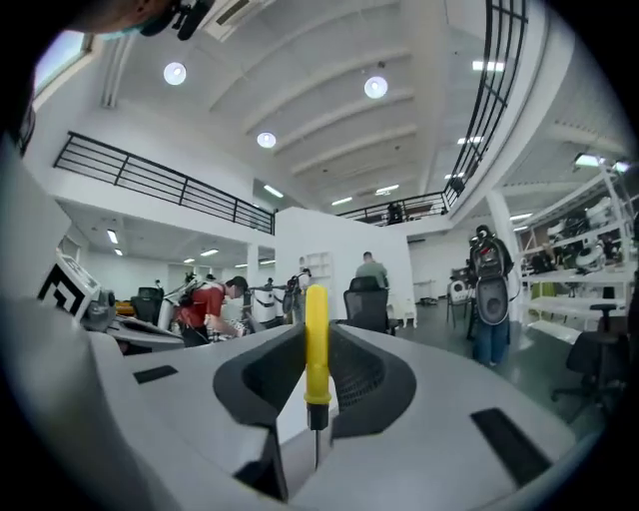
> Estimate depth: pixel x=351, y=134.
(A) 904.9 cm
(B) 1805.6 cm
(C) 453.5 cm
C
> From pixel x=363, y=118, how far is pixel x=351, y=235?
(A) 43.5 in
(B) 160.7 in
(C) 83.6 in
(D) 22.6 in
B
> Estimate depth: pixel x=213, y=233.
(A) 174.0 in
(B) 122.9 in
B
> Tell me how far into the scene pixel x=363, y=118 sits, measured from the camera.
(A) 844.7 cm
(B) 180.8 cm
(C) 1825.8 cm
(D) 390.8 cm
D
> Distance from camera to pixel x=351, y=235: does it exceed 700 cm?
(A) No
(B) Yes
A
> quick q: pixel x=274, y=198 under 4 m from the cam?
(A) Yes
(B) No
B
